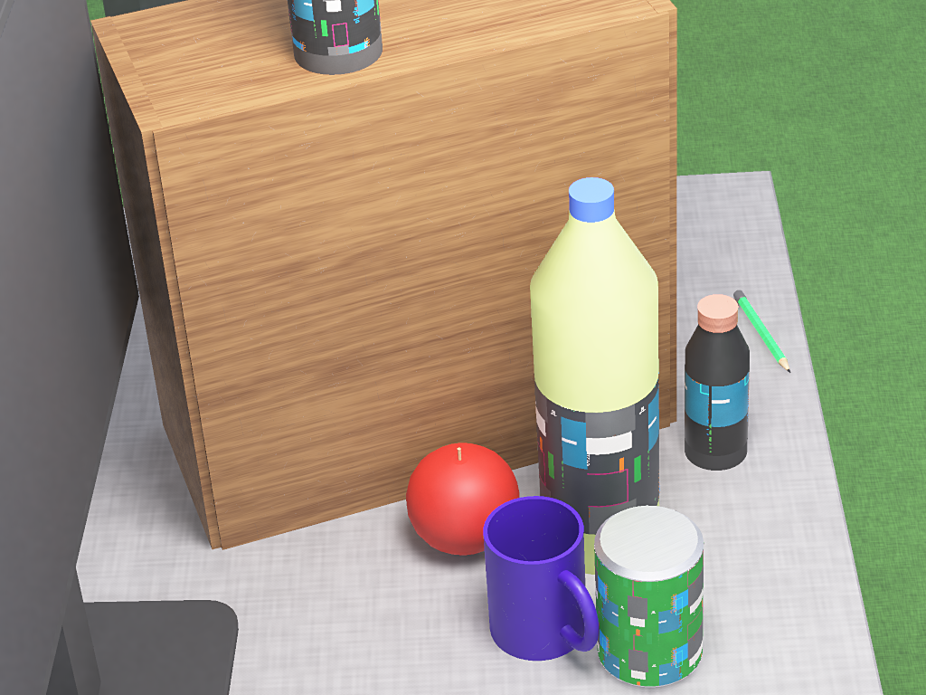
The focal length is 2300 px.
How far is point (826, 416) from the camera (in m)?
2.960
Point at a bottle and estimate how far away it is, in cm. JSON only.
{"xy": [596, 366], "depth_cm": 157.2}
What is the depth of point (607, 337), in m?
1.558
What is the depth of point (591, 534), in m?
1.669
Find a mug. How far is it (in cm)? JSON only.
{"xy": [538, 592], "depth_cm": 158.7}
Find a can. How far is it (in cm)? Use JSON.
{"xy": [649, 595], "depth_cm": 154.2}
